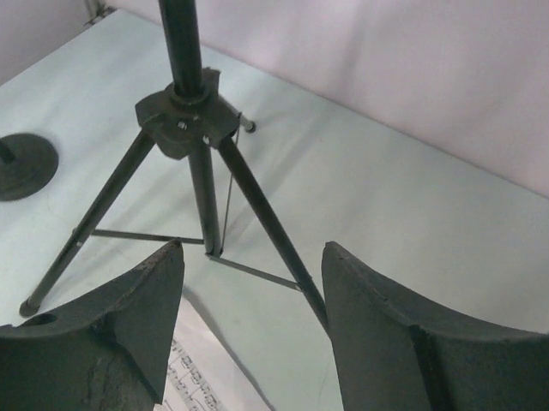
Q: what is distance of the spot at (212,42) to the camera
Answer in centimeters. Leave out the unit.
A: 66.4
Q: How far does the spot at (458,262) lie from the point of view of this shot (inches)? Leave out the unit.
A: 18.7
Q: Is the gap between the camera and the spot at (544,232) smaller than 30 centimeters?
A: no
